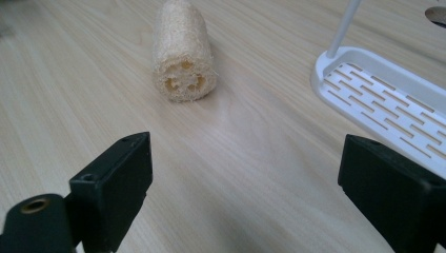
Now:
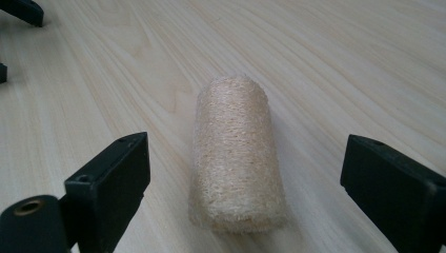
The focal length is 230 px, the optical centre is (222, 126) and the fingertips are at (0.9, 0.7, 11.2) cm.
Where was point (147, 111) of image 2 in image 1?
[119, 45]
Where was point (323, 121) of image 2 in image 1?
[248, 41]
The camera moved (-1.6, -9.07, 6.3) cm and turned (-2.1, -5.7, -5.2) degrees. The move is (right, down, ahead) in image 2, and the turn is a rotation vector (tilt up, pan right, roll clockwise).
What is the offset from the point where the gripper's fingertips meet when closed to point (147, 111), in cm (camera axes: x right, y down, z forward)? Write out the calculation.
Same point in image 1: (119, 45)
Lens distortion: small
Without the rotation = (119, 45) rotated by (2.1, 5.7, 5.2) degrees = (152, 31)
Parallax in y = 31 - 111 = -80 px
Pixels from centre = 31 - 126 = -95 px
Depth = (focal length * move down - pixels from centre * move ahead) / parallax = (230 * (-9.07) - (-95) * 6.3) / (-80) = (-2086.1 - (-598.5)) / (-80) = -1487.6 / (-80) = 18.6 cm
Right of the camera = (x - centre x) * depth / focal length = (147 - 222) * 18.6 / 230 = -6.1 cm
Down from the camera = (y - centre y) * depth / focal length = (111 - 126) * 18.6 / 230 = -1.2 cm
From the fingertips = (right, down, depth) - fingertips = (-6.1, -1.2, 18.6) - (0.9, 0.7, 11.2) = (-7.0, -1.9, 7.4) cm
Would the fingertips close on that exact spot? no
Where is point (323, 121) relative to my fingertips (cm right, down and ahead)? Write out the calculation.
Same point in image 1: (248, 41)
Lens distortion: small
Without the rotation = (248, 41) rotated by (2.1, 5.7, 5.2) degrees = (280, 33)
Parallax in y = 33 - 121 = -88 px
Pixels from centre = 33 - 126 = -93 px
Depth = (focal length * move down - pixels from centre * move ahead) / parallax = (230 * (-9.07) - (-93) * 6.3) / (-88) = (-2086.1 - (-585.9)) / (-88) = -1500.2 / (-88) = 17.0 cm
Right of the camera = (x - centre x) * depth / focal length = (323 - 222) * 17.0 / 230 = 7.5 cm
Down from the camera = (y - centre y) * depth / focal length = (121 - 126) * 17.0 / 230 = -0.4 cm
From the fingertips = (right, down, depth) - fingertips = (7.5, -0.4, 17.0) - (0.9, 0.7, 11.2) = (6.6, -1.1, 5.8) cm
Would the fingertips close on that exact spot? no
